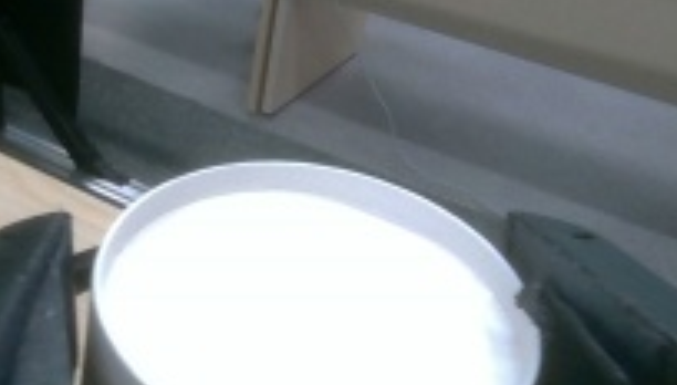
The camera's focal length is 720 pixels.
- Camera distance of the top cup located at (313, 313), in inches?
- 3.2 in.
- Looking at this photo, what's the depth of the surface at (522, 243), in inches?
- 3.9 in.
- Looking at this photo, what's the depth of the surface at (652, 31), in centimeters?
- 143.0 cm.
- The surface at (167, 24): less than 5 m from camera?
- Yes.
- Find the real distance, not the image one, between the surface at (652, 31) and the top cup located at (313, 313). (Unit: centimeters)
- 149.2 cm.
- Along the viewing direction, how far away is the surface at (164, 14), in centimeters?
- 223.4 cm.
